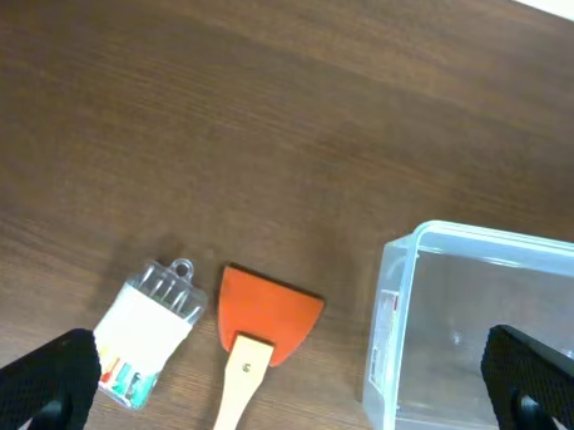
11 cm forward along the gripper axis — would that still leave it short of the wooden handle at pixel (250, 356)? Yes
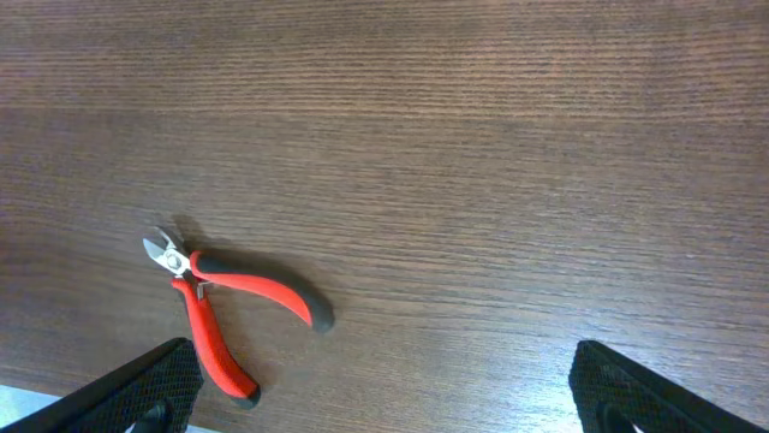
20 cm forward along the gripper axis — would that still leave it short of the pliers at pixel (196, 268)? No
